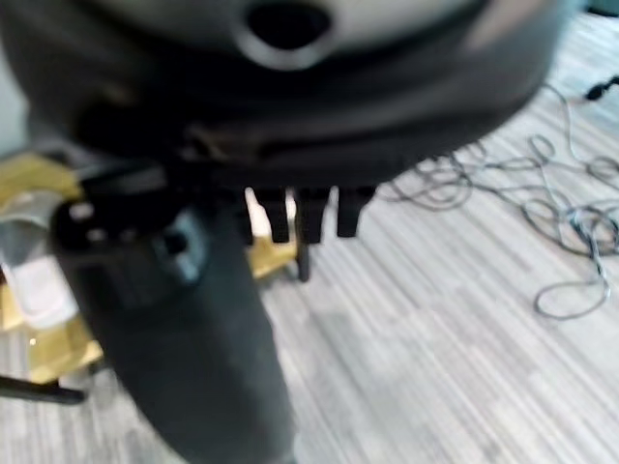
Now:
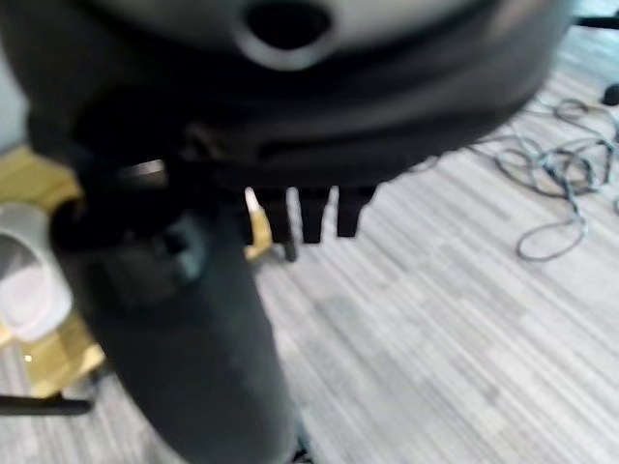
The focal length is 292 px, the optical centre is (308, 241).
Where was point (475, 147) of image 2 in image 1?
[503, 193]
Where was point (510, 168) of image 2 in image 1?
[536, 219]
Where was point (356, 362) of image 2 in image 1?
[355, 396]
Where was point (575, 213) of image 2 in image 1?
[599, 274]
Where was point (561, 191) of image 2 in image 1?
[586, 250]
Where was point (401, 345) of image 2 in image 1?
[404, 385]
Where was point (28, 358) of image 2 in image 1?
[33, 341]
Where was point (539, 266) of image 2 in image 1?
[555, 324]
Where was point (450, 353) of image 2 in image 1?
[453, 401]
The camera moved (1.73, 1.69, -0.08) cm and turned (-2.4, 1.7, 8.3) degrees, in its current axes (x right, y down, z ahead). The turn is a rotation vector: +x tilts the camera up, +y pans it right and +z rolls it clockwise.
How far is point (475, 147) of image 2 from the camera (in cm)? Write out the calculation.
Same point in image 1: (503, 193)
Lens distortion: small
With the camera's turn undone = (503, 193) rotated by (2.4, -1.7, -8.3) degrees = (483, 155)
Parallax in x = 483 - 475 = 8 px, too small to triangulate
Estimated depth: about 76.4 cm
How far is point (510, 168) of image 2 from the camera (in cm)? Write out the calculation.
Same point in image 1: (536, 219)
Lens distortion: small
With the camera's turn undone = (536, 219) rotated by (2.4, -1.7, -8.3) degrees = (517, 176)
Parallax in y = 176 - 168 = 8 px, too small to triangulate
Estimated depth: about 72.3 cm
